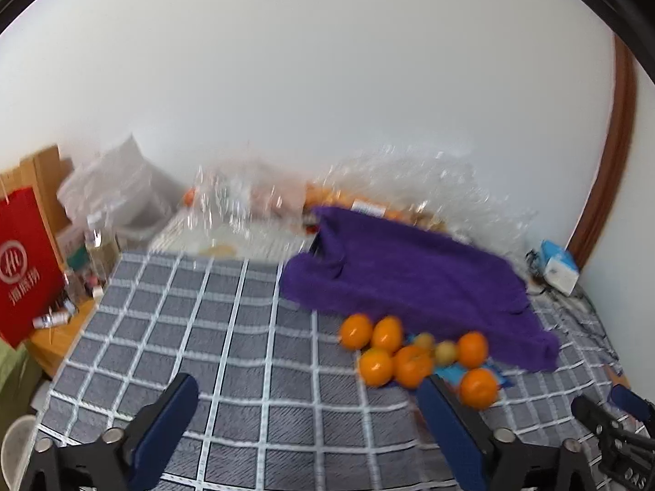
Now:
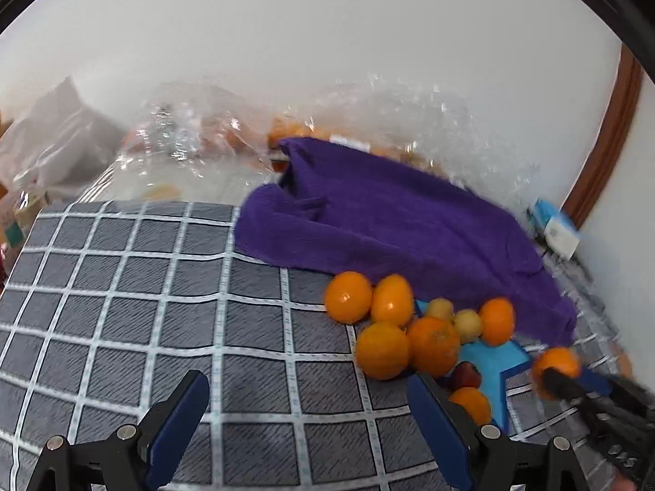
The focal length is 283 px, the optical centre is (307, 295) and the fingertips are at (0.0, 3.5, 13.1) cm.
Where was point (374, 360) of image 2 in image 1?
[369, 372]
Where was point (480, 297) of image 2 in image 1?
[461, 332]
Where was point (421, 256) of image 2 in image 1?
[413, 303]
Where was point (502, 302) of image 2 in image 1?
[477, 336]
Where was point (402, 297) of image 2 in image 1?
[394, 332]
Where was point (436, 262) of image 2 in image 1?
[423, 307]
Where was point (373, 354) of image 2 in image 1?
[369, 368]
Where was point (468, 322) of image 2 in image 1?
[445, 350]
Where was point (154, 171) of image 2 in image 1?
[214, 230]
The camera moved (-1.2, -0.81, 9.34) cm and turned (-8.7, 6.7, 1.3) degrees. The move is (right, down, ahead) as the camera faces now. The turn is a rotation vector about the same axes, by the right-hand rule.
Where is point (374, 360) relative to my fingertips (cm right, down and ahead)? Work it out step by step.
In image 1: (369, 372)
Lens distortion: small
Without the rotation = (369, 372) rotated by (8.7, -6.7, -1.3) degrees = (335, 325)
Parallax in x = 335 - 374 = -39 px
Pixels from centre = 335 - 307 = 28 px
Depth = (focal length * move right - pixels from centre * move ahead) / parallax = (283 * (-1.2) - 28 * 9.34) / (-39) = (-339.6 - 261.52) / (-39) = -601.12 / (-39) = 15.4 cm
Right of the camera ~ 3.8 cm
Down from the camera ~ 3.7 cm
Offset = (right, down, depth) - fingertips = (3.8, 3.7, 15.4) - (0.0, 3.5, 13.1) = (3.8, 0.2, 2.3) cm
Is that point where the fingertips would close? no
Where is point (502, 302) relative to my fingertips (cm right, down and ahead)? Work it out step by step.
In image 1: (477, 336)
Lens distortion: too large to triangulate
Estimated depth ~ 19.1 cm
Right of the camera ~ 15.9 cm
Down from the camera ~ 0.6 cm
Offset = (right, down, depth) - fingertips = (15.9, 0.6, 19.1) - (0.0, 3.5, 13.1) = (15.9, -2.9, 6.0) cm
Is that point where the fingertips would close? no
